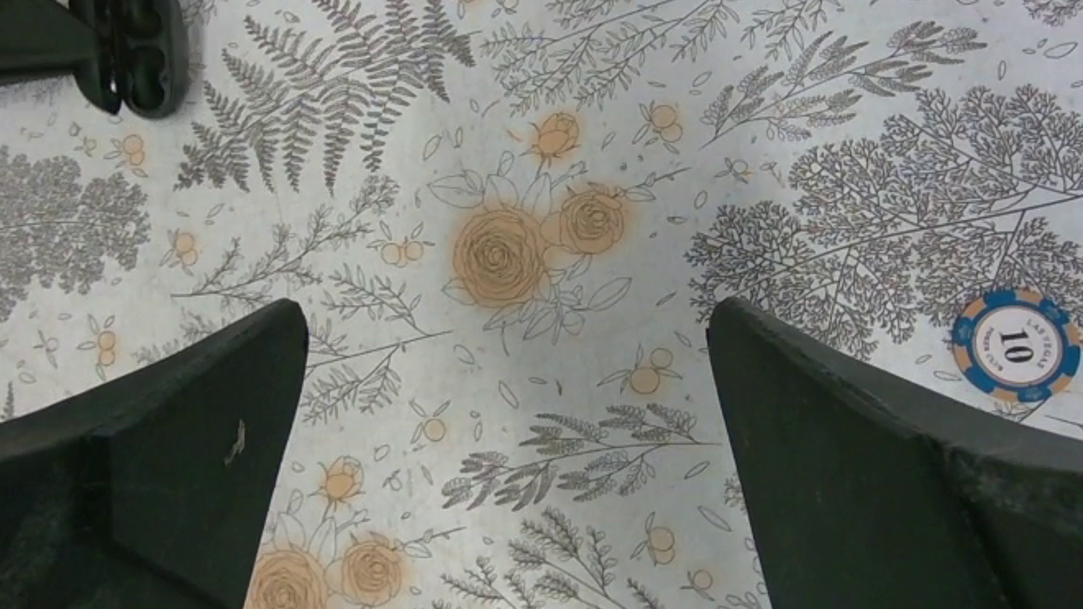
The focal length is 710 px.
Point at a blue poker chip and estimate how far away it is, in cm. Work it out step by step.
Location: (1018, 343)
Edges: (1017, 289), (1017, 401)
Span in pixels = 401 − 289 = 112 px
True span ≈ 4.0 cm
Depth = focal length × true span ÷ span in pixels = 710 × 4.0 ÷ 112 = 25.4 cm
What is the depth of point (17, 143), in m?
0.36
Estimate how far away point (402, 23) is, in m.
0.33
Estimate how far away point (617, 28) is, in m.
0.30
